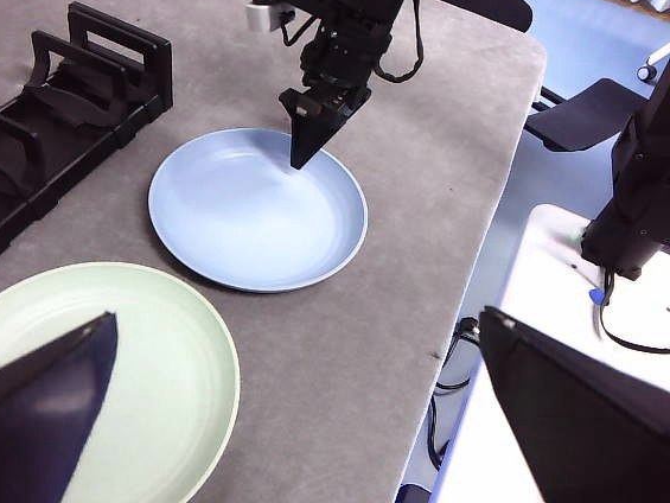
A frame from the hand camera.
- Right or left — which way should the gripper go to back away from the green plate at <159, 371>?
- right
- Toward which side of the photo does the blue plate at <243, 218> have to be moved to sit in line with the gripper?
- right
- For the gripper to avoid the green plate at <159, 371>, is the correct image-space direction down or up?
- up
- If the robot picked up the blue plate at <243, 218> and carried it over to the green plate at <159, 371>, would it move up or down in the image?
- down
